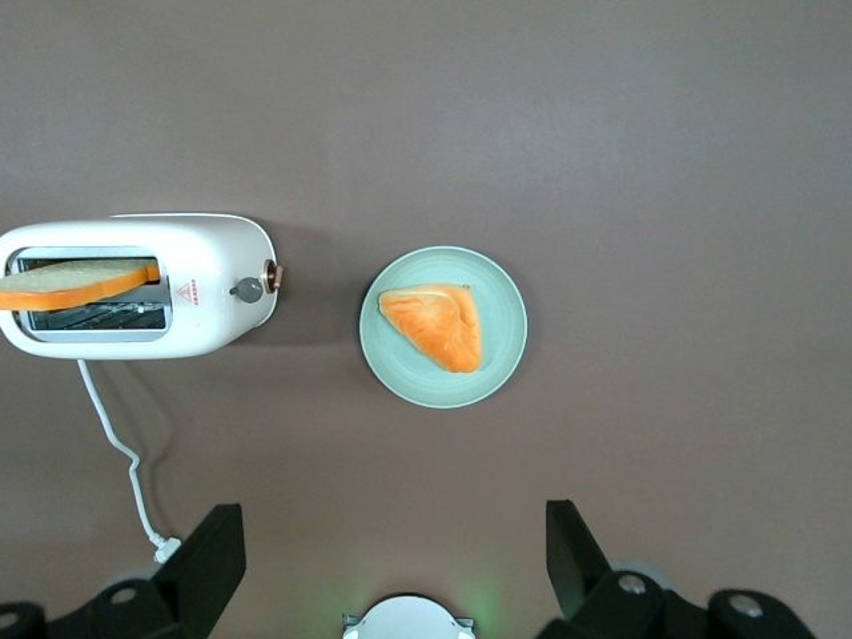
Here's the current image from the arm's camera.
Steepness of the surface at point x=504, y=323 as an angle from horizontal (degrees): 15 deg
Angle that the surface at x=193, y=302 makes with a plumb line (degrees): 90 deg
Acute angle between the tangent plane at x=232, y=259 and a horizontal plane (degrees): 86 deg
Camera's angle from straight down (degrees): 13 deg
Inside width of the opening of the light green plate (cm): 17.7 centimetres
